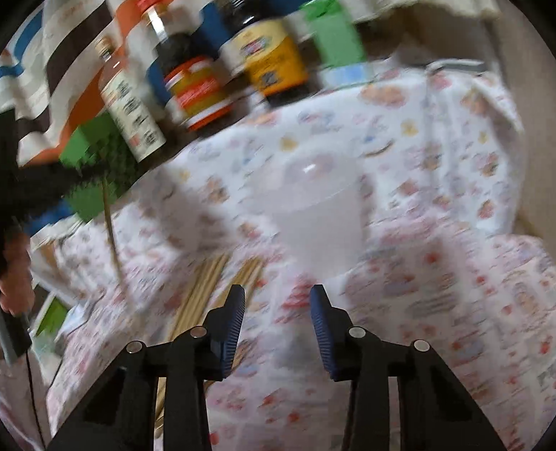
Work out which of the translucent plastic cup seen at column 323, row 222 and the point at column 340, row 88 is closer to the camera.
translucent plastic cup seen at column 323, row 222
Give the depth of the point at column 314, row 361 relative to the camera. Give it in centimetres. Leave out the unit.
14
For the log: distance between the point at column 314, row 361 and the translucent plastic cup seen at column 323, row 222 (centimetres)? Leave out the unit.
11
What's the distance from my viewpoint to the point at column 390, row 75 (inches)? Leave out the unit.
7
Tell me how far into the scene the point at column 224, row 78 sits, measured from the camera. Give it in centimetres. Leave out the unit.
26
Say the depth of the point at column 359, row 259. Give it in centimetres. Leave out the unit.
20
